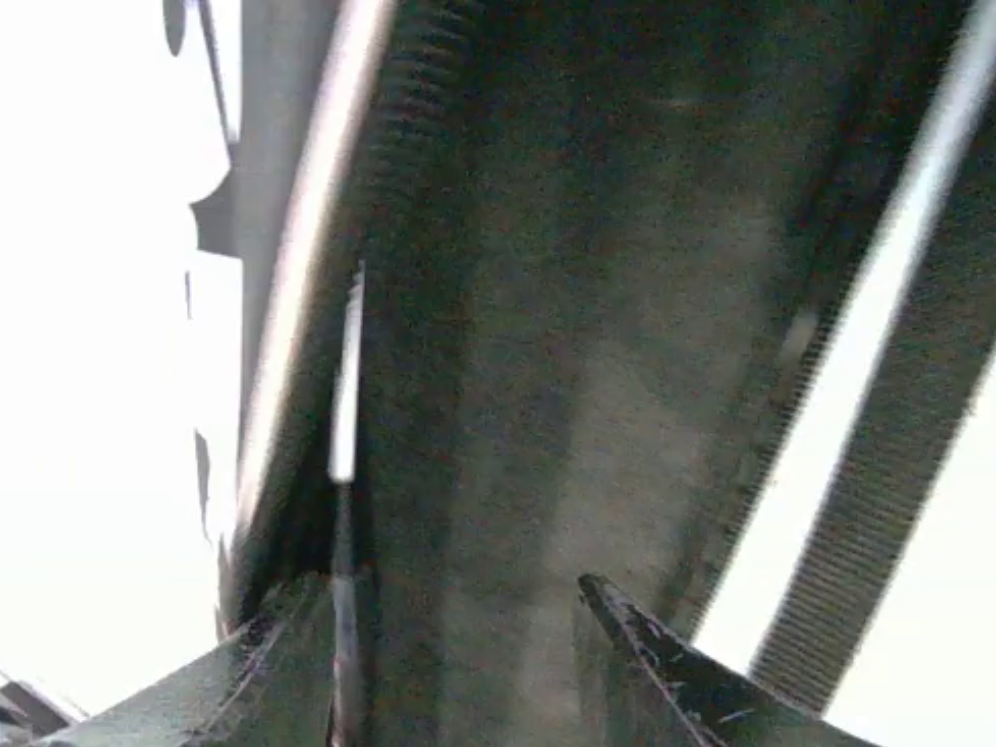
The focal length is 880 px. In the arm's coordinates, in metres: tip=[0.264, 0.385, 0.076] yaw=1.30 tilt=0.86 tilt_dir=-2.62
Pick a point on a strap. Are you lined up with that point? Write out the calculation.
Strap: at (925, 351)
Going straight down, the gripper lands at: (617, 506)
Offset right in the picture ≈ 0.053 m
Offset up in the picture ≈ 0.038 m
Picture right, in the arm's axes = (cos(yaw), sin(yaw)) = (cos(1.30), sin(1.30)) = (0.267, 0.964)
Picture up, in the arm's axes = (-sin(yaw), cos(yaw)) = (-0.964, 0.267)
Move = offset right × picture right + offset up × picture up = 0.053 × (0.267, 0.964) + 0.038 × (-0.964, 0.267) = (-0.022, 0.061) m
Goal = tip + move = (0.264, 0.385) + (-0.022, 0.061) = (0.242, 0.446) m
Length of the move = √((-0.022)² + 0.061²) = 0.065 m
Lined up (within 0.02 m)? 0.065 ≥ 0.02, so no
